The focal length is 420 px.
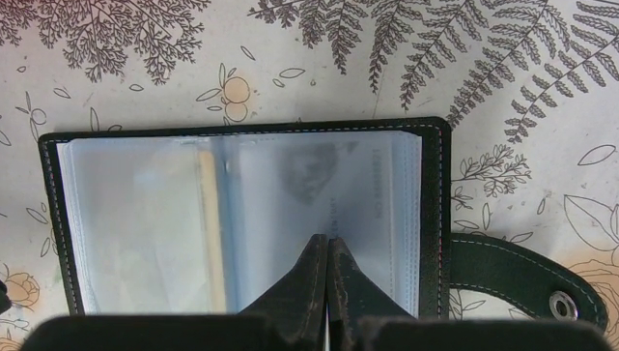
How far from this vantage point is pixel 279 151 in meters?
0.153

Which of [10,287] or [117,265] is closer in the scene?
[117,265]

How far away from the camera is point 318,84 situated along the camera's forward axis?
152 millimetres

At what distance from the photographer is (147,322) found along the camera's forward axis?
0.112ft

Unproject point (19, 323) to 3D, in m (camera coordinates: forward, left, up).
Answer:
(0.194, 0.133, -0.068)

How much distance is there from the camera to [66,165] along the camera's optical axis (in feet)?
0.567

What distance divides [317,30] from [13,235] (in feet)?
0.521

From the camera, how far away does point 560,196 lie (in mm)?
140

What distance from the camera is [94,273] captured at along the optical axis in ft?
0.570

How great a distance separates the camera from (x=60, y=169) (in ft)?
0.570

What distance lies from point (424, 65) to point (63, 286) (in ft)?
0.581

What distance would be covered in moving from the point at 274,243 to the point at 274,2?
8.6cm

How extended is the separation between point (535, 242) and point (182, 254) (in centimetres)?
13.2

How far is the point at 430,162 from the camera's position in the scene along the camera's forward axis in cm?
14.5

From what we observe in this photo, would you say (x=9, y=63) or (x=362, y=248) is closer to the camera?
(x=362, y=248)

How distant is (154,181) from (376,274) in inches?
3.60

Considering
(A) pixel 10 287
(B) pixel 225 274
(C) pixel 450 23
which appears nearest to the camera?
(C) pixel 450 23

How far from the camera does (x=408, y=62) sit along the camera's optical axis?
0.475 ft

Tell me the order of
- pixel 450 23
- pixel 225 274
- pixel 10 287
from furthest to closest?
pixel 10 287 → pixel 225 274 → pixel 450 23

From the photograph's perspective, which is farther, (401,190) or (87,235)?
(87,235)

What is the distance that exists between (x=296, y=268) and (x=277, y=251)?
0.158 feet

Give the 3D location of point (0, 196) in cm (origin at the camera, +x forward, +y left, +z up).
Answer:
(18.6, 13.4, -0.9)

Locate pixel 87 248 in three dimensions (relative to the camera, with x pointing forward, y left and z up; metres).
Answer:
(0.173, 0.090, -0.030)
